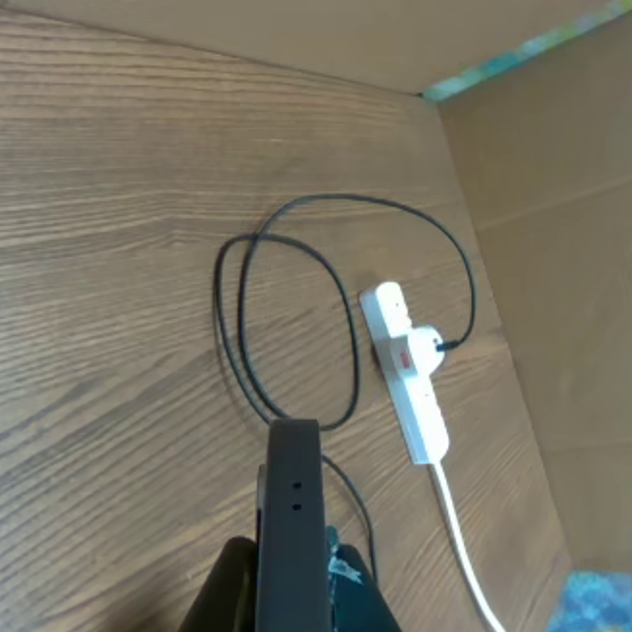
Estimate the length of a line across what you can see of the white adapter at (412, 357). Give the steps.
Physical span ≈ 20.6 cm
Endpoints: (388, 283), (444, 454)
Apparent span = √((444 − 388)² + (454 − 283)²) = 180 px
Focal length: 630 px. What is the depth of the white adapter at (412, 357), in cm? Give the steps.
Distance = focal length × physical span ÷ apparent span = 630 × 20.6 ÷ 180 = 72.1 cm
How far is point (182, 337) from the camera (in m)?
0.483
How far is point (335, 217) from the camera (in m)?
0.692
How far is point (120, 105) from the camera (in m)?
0.483
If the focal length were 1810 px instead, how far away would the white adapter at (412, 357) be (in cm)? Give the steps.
Distance = focal length × physical span ÷ apparent span = 1810 × 20.6 ÷ 180 = 207.1 cm
